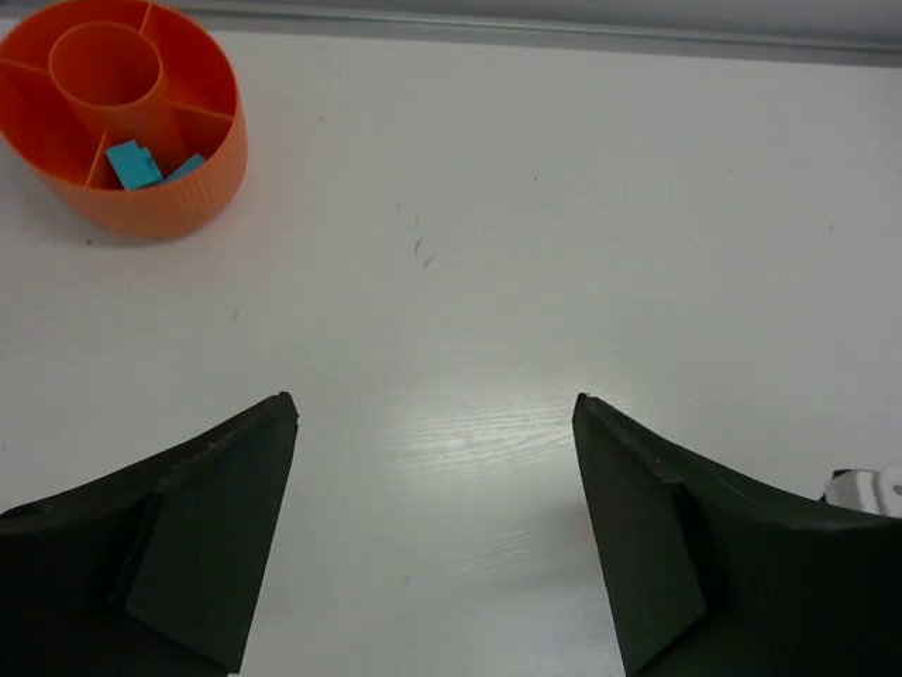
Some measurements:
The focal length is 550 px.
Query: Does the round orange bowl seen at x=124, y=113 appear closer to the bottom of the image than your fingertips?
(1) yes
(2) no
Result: 2
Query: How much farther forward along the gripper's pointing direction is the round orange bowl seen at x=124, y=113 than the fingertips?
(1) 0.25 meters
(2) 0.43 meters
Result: 1
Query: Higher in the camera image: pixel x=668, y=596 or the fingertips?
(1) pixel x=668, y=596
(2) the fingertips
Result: 2
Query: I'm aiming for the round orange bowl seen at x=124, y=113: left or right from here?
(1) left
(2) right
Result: 1
